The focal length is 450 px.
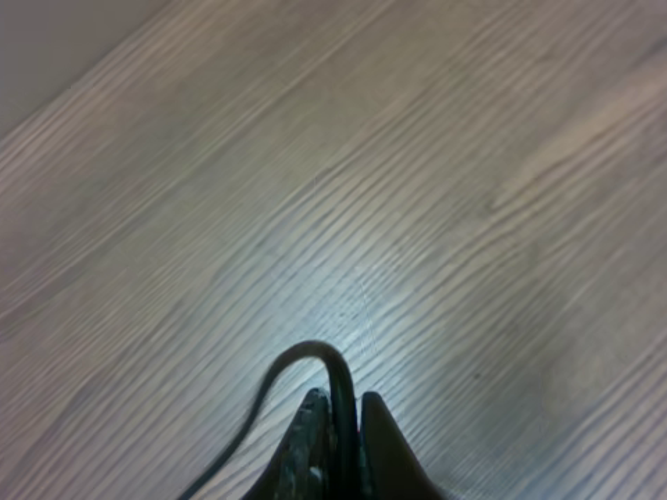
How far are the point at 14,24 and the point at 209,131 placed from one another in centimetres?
18.3

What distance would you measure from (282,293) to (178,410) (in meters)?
0.126

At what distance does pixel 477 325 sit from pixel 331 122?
0.718 ft

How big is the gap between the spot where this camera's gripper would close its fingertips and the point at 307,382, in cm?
27.6

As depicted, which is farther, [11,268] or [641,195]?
[11,268]

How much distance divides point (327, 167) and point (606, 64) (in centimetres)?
26.5

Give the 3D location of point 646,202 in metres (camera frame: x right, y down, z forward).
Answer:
(0.256, -0.039, 0.353)

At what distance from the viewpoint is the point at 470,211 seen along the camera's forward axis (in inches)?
14.70

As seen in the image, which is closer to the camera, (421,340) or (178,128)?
(421,340)

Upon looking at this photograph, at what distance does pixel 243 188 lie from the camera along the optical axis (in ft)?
1.343

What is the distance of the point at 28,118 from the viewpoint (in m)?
0.464

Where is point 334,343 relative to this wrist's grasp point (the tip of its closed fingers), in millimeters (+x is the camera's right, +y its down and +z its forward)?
(-4, 41, 270)

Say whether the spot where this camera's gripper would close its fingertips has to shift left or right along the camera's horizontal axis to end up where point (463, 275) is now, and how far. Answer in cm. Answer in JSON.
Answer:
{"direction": "right", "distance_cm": 10.1}

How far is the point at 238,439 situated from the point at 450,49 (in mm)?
387

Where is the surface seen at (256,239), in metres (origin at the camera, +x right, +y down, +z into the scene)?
(-0.066, -0.009, 0.396)

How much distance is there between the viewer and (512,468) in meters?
0.324

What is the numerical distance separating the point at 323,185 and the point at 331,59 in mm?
129

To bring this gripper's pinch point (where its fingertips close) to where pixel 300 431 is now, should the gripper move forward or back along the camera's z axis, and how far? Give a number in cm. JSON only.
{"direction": "back", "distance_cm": 2.0}

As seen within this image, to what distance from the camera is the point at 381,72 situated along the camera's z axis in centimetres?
41.6

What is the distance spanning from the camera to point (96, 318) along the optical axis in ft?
1.317

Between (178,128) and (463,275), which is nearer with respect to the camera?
(463,275)

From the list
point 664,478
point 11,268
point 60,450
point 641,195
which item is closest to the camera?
point 664,478

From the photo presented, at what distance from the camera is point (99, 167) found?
0.438 meters

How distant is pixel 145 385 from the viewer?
0.381 meters

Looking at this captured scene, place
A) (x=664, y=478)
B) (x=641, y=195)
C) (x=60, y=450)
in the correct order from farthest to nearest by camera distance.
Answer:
(x=60, y=450) > (x=641, y=195) > (x=664, y=478)

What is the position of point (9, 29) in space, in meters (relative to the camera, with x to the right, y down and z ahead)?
(-0.280, -0.191, 0.400)

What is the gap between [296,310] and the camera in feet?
1.234
